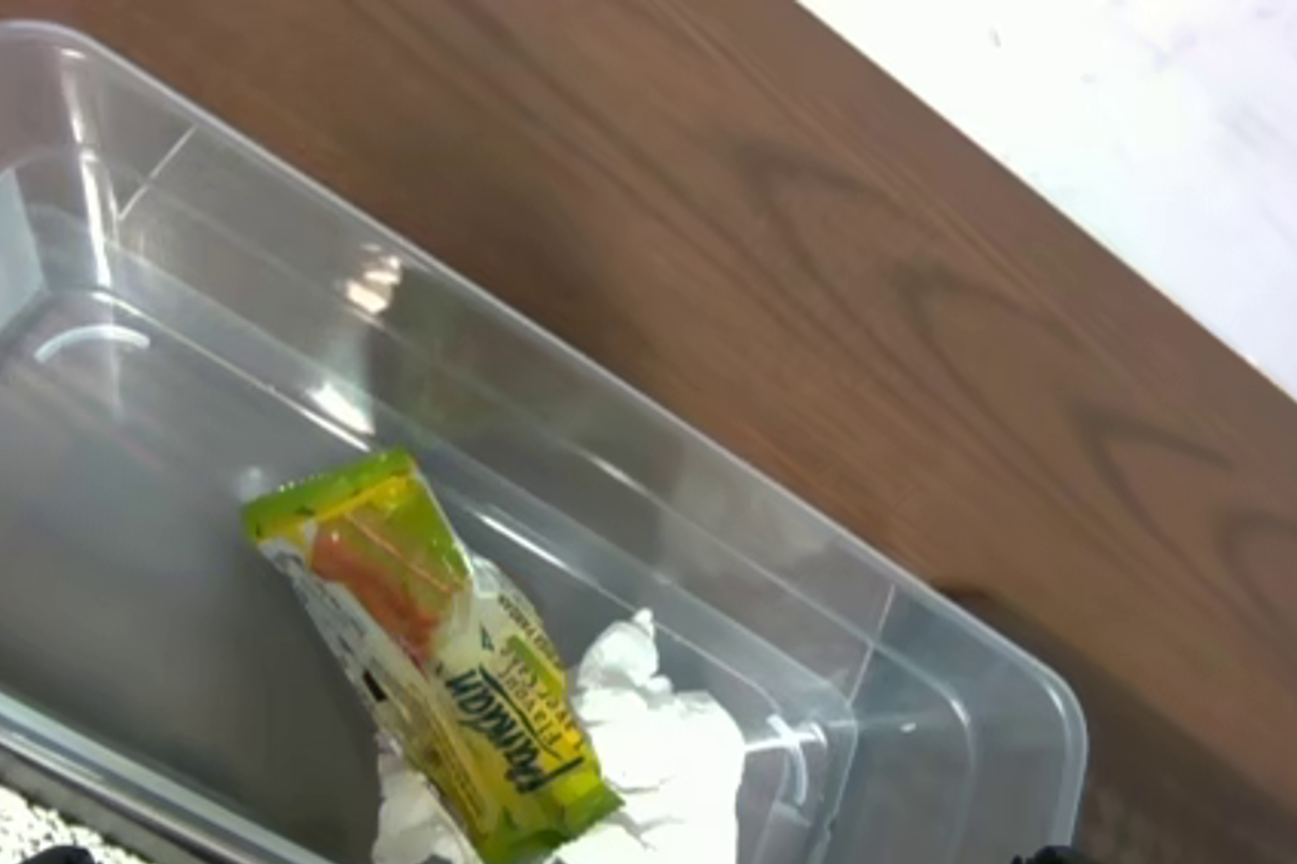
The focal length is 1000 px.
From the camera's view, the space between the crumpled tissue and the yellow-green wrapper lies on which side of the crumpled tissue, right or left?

left

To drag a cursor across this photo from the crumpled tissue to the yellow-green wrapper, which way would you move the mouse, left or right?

left

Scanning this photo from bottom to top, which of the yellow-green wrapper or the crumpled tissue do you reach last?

the yellow-green wrapper

